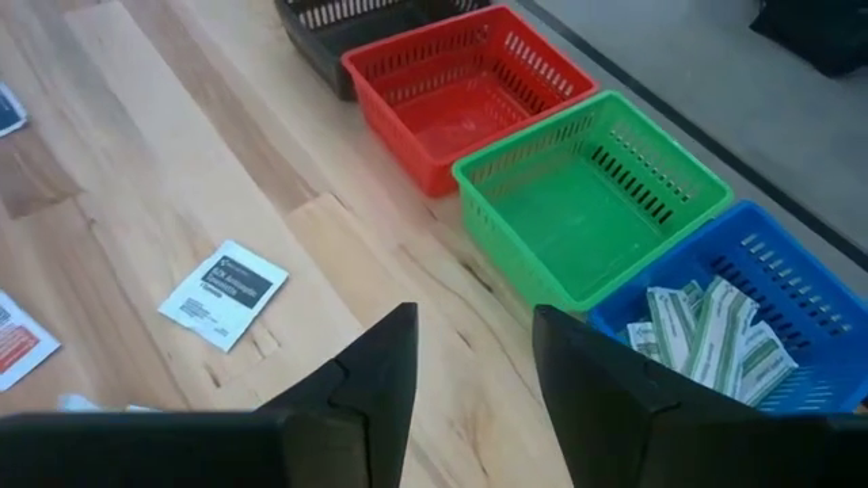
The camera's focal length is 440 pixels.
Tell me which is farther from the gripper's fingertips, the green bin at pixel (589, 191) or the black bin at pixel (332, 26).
The black bin
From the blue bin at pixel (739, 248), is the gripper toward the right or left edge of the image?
Left
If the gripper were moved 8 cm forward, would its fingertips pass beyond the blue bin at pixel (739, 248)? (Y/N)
N
